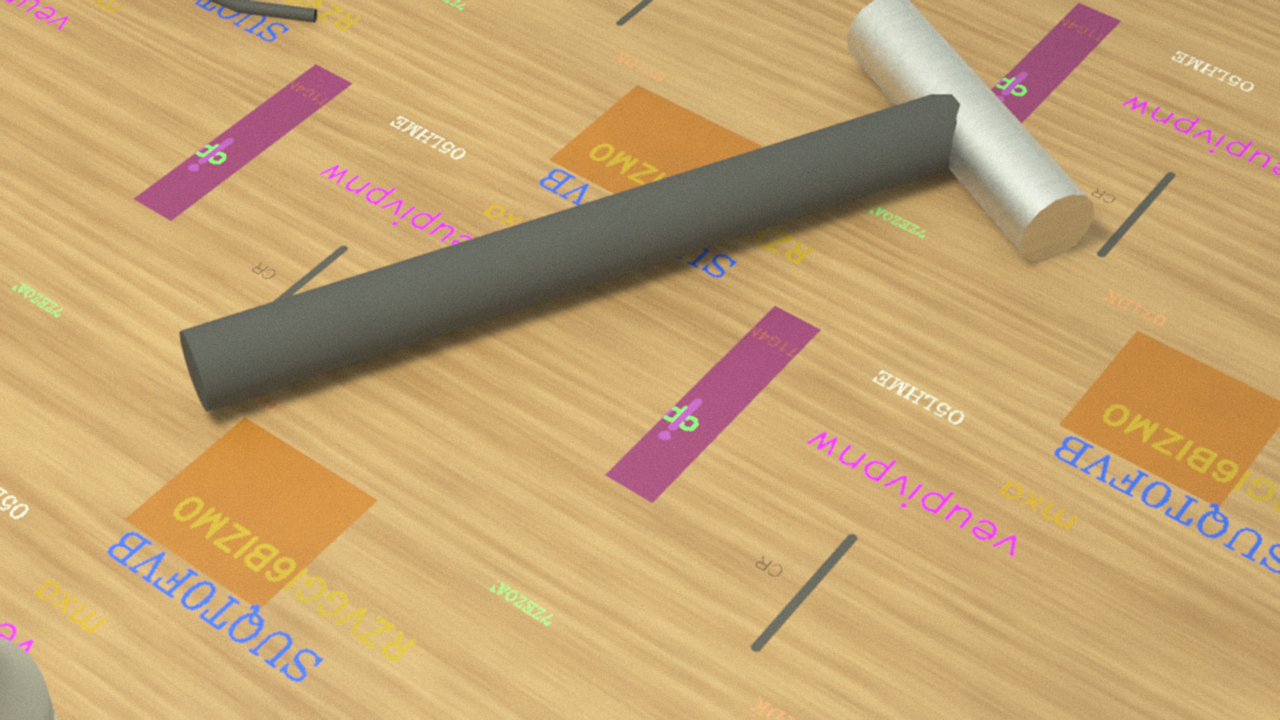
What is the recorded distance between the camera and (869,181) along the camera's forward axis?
69.7 cm

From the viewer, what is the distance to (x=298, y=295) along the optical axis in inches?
25.42

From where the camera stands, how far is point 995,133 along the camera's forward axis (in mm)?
695

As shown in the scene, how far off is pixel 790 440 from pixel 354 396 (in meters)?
0.129

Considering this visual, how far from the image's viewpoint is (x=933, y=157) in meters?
0.704

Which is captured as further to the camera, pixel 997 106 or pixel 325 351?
pixel 997 106

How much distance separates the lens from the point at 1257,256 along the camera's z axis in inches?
27.41

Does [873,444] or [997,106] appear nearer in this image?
[873,444]

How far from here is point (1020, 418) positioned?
25.51 inches

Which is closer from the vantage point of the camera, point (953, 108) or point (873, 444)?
point (873, 444)

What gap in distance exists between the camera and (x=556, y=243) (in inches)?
26.06

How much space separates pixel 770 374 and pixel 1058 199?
0.105 meters

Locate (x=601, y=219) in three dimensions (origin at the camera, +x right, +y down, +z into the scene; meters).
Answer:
(-0.012, -0.043, 0.667)

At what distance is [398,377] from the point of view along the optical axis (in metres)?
0.656

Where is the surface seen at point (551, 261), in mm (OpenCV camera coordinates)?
(-27, -30, 661)

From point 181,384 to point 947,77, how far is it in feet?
0.862

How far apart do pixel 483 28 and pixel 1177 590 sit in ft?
1.041
